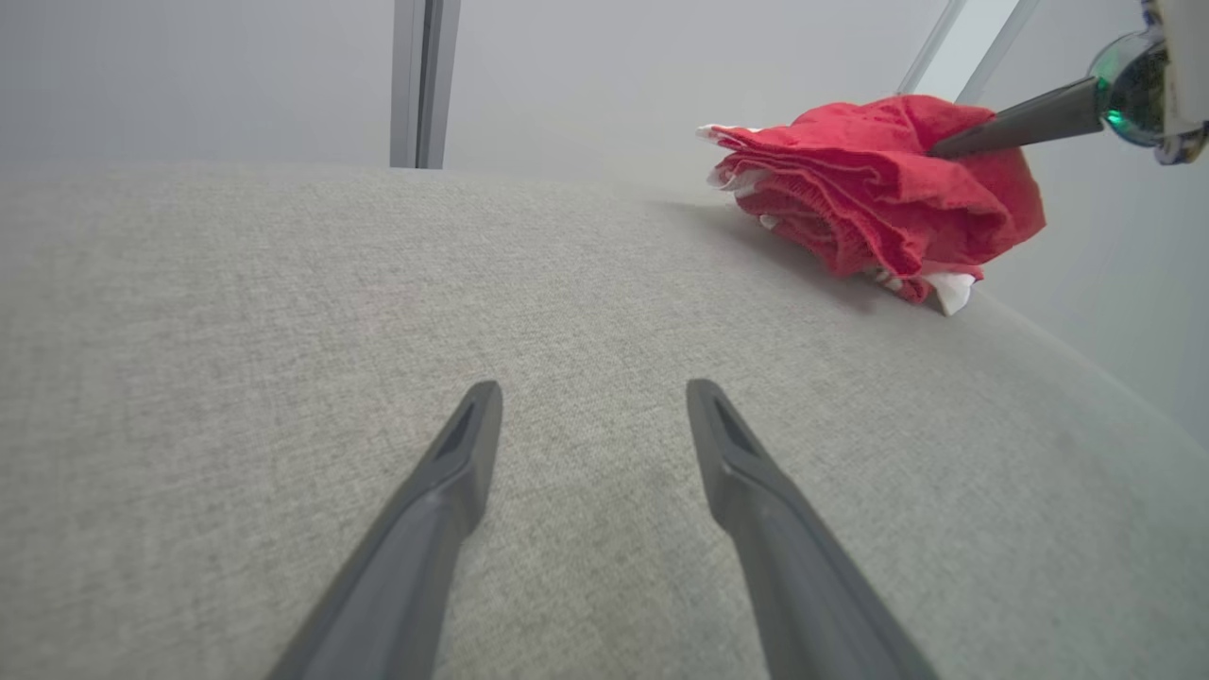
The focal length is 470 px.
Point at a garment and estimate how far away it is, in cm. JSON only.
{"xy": [870, 188], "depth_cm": 25.3}
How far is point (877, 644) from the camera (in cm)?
5.4
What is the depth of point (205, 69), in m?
0.38
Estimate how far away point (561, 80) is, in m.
0.58
